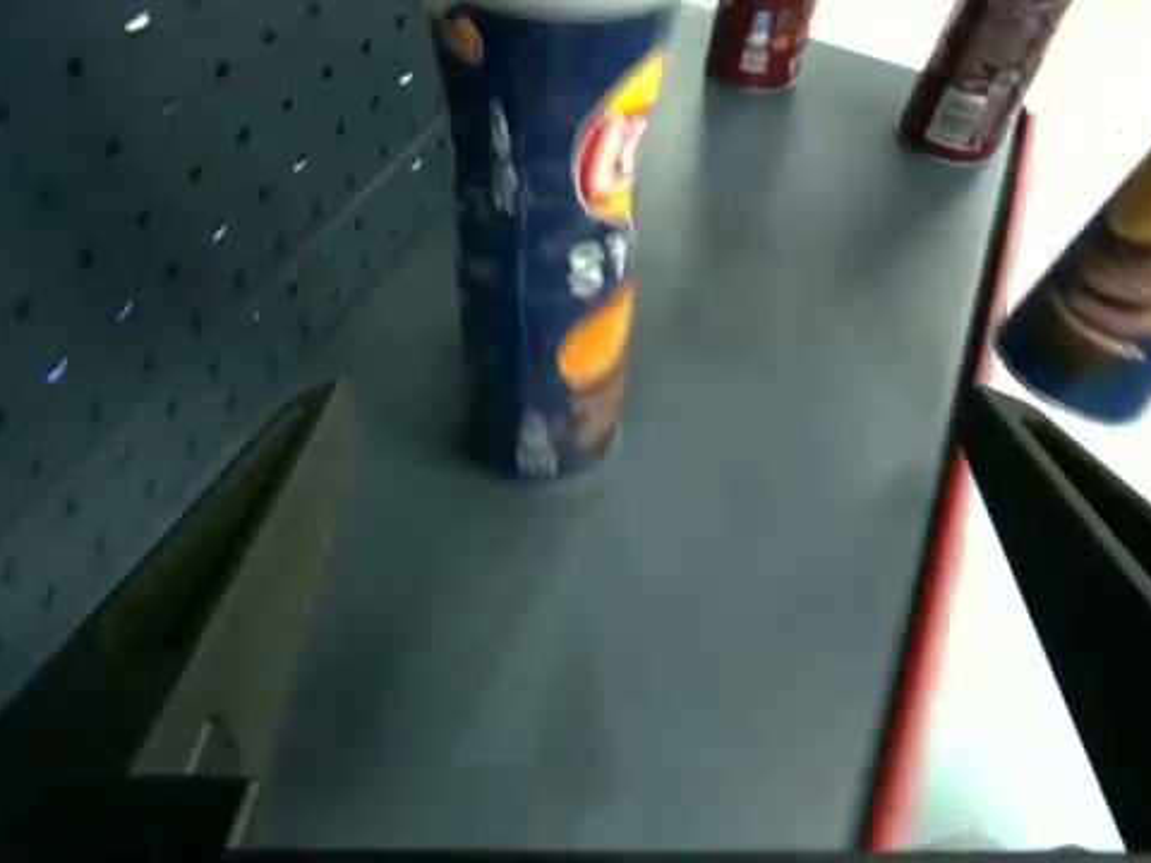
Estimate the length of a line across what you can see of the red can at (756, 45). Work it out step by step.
Physical span: about 6.3 cm
Opposite edges: (710, 45), (806, 45)
Span in pixels = 806 - 710 = 96 px
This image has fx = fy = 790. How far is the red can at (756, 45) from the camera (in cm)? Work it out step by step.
Depth = focal length * physical span / span in pixels = 790 * 6.3 / 96 = 51.8 cm
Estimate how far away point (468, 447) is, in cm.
34.7
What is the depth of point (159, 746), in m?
0.069
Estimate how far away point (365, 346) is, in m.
0.382
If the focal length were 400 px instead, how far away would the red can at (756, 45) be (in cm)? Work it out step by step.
Depth = focal length * physical span / span in pixels = 400 * 6.3 / 96 = 26.2 cm
